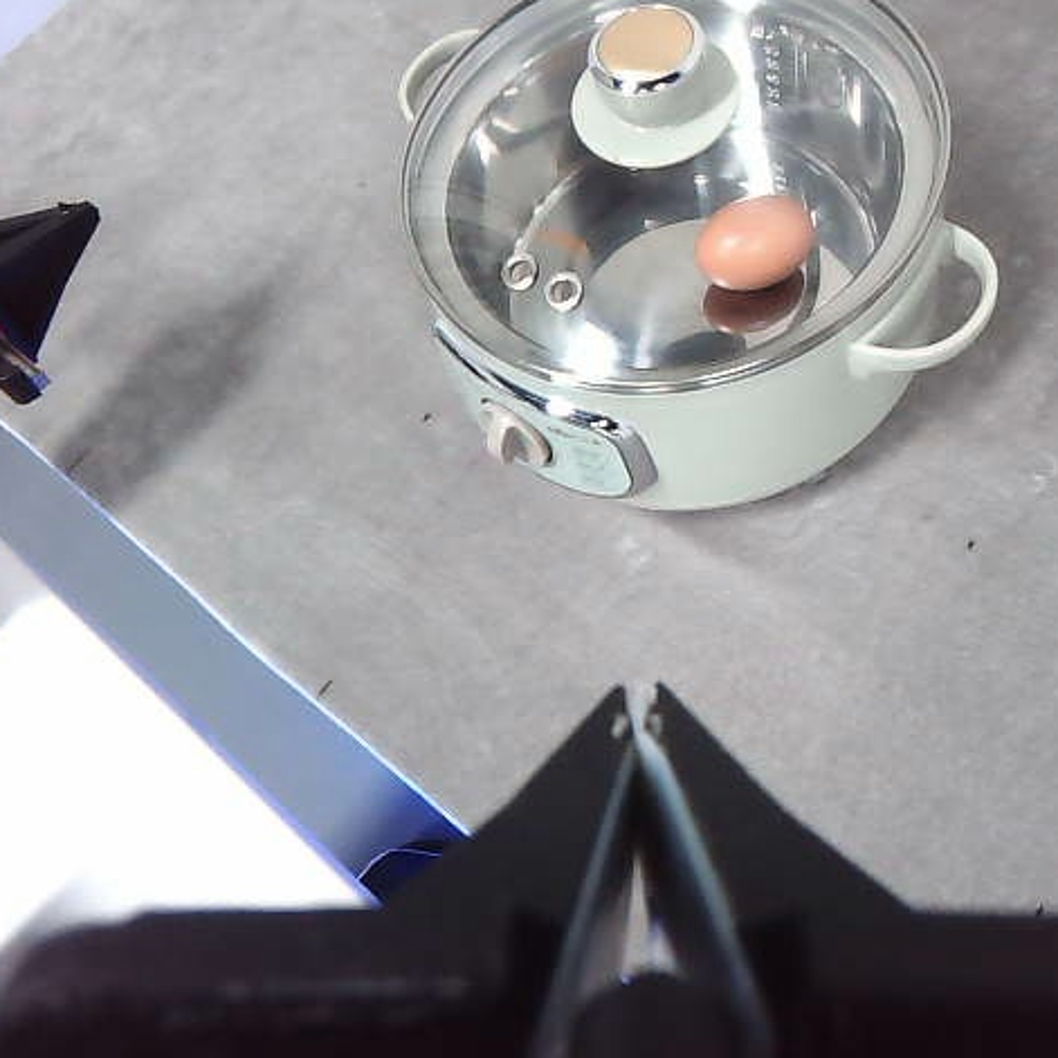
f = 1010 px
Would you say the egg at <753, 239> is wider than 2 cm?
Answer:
Yep.
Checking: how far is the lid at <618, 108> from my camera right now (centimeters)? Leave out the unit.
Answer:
40.2
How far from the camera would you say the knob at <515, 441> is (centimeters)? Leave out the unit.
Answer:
45.2
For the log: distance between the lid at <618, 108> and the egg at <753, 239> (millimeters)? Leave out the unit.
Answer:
85
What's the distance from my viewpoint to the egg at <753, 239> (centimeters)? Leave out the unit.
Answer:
44.9
